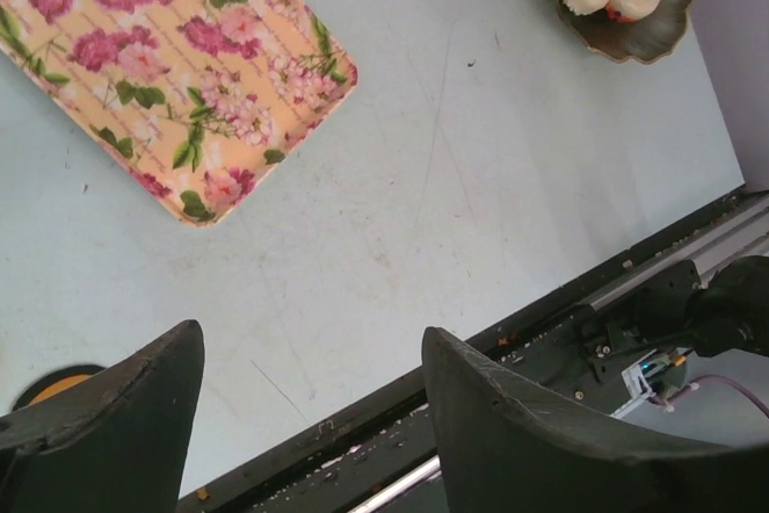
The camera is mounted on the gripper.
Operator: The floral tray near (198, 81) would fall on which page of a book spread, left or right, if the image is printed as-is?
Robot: left
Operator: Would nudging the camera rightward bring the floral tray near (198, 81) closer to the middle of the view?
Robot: no
